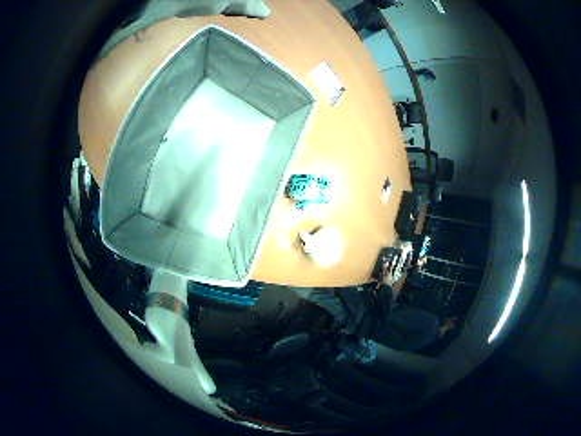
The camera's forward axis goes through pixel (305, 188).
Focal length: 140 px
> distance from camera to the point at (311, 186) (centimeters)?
35.4 cm
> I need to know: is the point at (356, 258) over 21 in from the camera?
yes
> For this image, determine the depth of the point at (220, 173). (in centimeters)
26.7 cm
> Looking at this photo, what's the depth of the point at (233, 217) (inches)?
11.5 in
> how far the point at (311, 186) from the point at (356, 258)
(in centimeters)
65.3 cm
